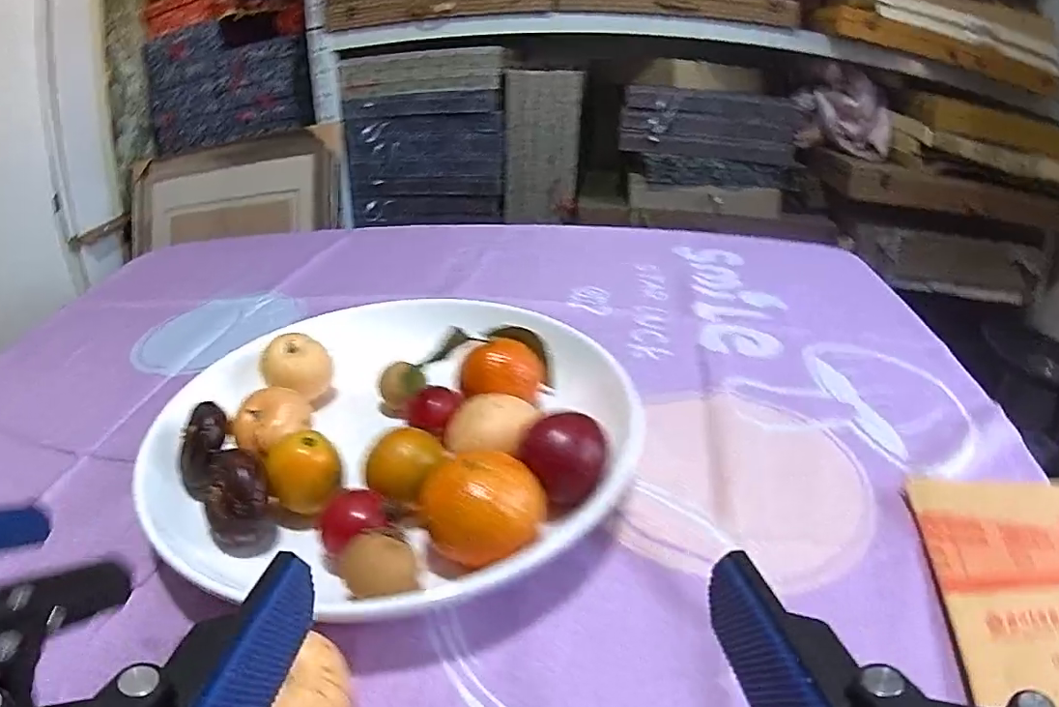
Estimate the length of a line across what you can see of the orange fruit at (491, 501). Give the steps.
Actual size ≈ 4.7 cm
Endpoints: (427, 529), (538, 482)
Size in pixels = √((538 - 427)² + (529 - 482)²) = 121 px
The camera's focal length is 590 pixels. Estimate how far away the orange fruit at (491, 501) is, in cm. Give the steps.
Distance = focal length · actual size / size in pixels = 590 · 4.7 / 121 = 22.9 cm
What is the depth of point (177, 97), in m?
1.325
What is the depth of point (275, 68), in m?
1.262
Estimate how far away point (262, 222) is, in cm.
131.8
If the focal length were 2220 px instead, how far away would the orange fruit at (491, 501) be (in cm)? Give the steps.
Distance = focal length · actual size / size in pixels = 2220 · 4.7 / 121 = 86.2 cm
